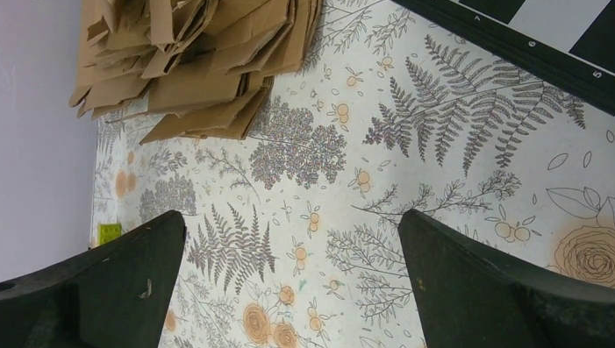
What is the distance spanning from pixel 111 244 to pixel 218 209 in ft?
1.071

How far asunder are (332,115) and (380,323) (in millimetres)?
169

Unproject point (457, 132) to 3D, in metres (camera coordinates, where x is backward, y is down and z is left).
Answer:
(-0.254, -0.027, -0.099)

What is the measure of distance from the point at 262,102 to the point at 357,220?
0.150m

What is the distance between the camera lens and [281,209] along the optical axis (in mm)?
361

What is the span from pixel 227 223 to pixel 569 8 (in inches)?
13.40

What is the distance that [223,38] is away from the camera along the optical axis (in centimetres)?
39.5

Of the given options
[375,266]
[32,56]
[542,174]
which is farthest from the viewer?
[32,56]

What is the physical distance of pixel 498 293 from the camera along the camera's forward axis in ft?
0.260

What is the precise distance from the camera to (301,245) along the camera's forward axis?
34.3 cm

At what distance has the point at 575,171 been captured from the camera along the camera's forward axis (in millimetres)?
211

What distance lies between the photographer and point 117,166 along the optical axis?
61.4 cm

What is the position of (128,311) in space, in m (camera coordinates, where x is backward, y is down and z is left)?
(-0.098, 0.036, 0.047)

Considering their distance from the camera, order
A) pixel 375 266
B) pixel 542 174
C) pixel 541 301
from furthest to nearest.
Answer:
pixel 375 266, pixel 542 174, pixel 541 301

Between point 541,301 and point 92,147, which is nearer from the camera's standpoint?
point 541,301

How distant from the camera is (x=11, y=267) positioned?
677 millimetres

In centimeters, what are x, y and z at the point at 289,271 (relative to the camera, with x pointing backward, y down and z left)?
(-35.2, 9.0, 1.7)

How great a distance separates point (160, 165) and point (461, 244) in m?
0.486

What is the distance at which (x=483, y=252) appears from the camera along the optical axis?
0.099 metres

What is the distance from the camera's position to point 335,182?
319 millimetres

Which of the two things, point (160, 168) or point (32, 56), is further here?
point (32, 56)

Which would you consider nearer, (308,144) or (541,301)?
(541,301)

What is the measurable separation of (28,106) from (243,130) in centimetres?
55.8
